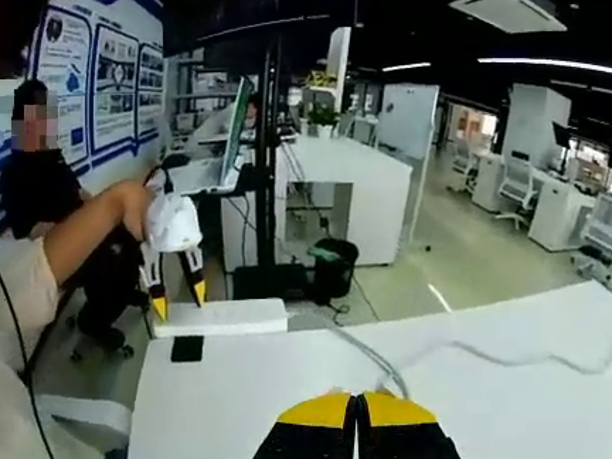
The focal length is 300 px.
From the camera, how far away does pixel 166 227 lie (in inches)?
14.36

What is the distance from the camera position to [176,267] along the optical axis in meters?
2.026

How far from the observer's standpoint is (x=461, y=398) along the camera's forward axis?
1.043 ft

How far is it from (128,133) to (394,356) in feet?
10.525

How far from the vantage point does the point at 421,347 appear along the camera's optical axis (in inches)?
16.37

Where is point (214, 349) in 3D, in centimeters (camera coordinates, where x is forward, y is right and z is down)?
(40.6, -14.2, 17.3)

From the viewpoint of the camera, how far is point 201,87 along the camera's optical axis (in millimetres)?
4522

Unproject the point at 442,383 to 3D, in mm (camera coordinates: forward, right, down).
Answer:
(348, 188, 217)

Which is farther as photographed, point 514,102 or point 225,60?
point 514,102

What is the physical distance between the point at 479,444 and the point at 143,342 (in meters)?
1.580

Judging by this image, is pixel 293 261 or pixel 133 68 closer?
pixel 293 261

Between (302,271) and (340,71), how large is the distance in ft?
7.302

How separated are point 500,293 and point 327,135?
2.205 metres

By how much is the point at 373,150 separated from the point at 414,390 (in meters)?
2.234

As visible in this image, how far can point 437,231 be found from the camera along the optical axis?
2780mm

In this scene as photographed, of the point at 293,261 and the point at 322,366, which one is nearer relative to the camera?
the point at 322,366

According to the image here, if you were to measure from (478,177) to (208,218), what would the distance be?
350.0cm

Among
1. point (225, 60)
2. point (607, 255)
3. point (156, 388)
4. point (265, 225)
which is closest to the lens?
point (156, 388)

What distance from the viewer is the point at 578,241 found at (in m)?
2.541

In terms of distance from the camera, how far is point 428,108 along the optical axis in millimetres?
1925

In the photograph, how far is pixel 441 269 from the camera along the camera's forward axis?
6.881 ft

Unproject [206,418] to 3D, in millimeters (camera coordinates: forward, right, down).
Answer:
(296, -132, 222)

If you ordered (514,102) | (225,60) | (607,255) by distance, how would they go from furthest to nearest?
(514,102) → (607,255) → (225,60)
